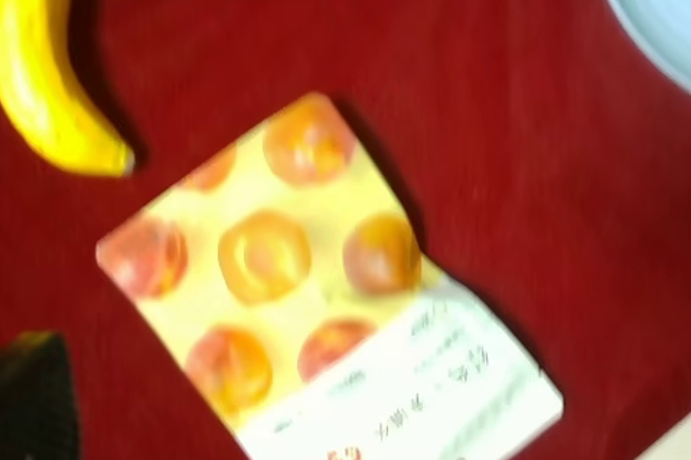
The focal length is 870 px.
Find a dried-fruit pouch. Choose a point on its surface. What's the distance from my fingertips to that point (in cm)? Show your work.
Where the fingertips would meet: at (435, 382), depth ≈ 12.4 cm
Dried-fruit pouch: at (279, 273), depth ≈ 40.3 cm
Forward = object depth − fingertip depth = 40.3 − 12.4 = 27.9 cm
Right of the fingertips ≈ -6.4 cm
Down from the fingertips ≈ 1.8 cm
Distance = √(forward² + right² + down²) = √(27.9² + (-6.4)² + 1.8²) = 28.7 cm
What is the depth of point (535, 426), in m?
0.420
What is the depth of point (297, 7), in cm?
43.0
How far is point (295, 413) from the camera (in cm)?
41.1
